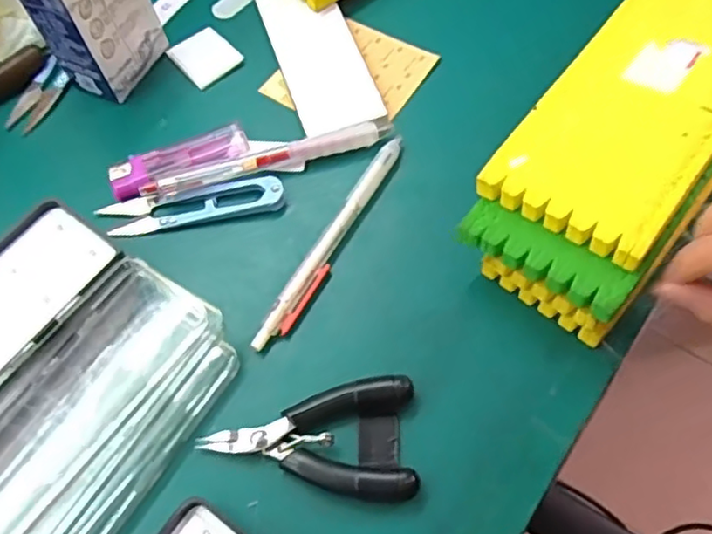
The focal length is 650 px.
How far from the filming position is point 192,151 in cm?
36.9

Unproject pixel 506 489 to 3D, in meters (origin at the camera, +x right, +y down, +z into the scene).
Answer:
(0.065, 0.096, 0.281)

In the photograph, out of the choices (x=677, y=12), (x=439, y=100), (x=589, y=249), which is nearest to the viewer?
(x=589, y=249)

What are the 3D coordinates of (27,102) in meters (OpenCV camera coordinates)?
(-0.202, -0.101, 0.399)

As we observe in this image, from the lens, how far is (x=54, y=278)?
0.31 meters

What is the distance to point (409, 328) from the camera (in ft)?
1.05

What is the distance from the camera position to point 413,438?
0.980 ft

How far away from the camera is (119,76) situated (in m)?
0.39

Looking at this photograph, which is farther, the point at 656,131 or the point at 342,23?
the point at 342,23

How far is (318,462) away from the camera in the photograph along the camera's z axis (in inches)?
11.22

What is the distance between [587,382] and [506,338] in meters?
0.04

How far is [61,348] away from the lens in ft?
0.99

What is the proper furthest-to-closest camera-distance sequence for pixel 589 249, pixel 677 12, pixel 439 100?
pixel 439 100 > pixel 677 12 > pixel 589 249

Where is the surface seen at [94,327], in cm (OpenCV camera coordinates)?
(-12.5, 2.9, 31.1)

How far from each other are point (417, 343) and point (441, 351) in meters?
0.01

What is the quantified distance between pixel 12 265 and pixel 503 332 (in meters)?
0.24

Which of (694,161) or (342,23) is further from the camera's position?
(342,23)

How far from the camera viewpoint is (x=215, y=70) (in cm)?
40.5

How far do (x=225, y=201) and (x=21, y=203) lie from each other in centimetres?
13.4

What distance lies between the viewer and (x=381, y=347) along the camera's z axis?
0.32m

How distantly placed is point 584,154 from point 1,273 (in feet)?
0.93
